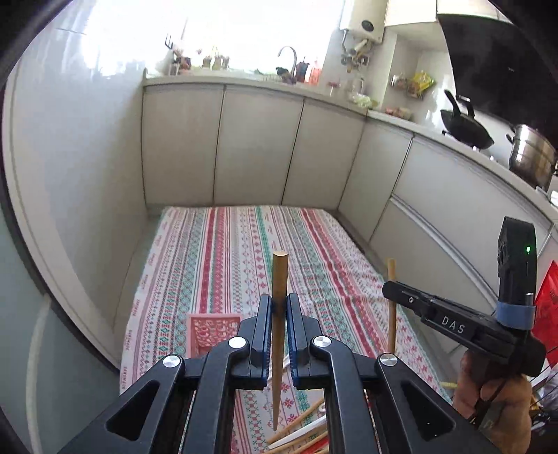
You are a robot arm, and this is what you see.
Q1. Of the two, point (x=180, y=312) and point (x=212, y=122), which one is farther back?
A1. Point (x=212, y=122)

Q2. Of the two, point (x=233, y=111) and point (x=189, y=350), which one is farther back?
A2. Point (x=233, y=111)

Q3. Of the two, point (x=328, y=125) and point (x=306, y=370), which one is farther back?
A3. Point (x=328, y=125)

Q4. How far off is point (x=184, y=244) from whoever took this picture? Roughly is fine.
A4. Approx. 20 inches

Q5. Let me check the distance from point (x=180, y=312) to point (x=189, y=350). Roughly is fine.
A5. Approx. 6 inches

